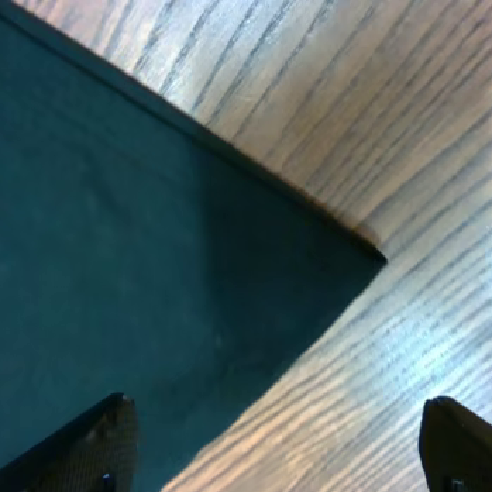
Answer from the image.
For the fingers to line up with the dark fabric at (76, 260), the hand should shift 8 cm left.
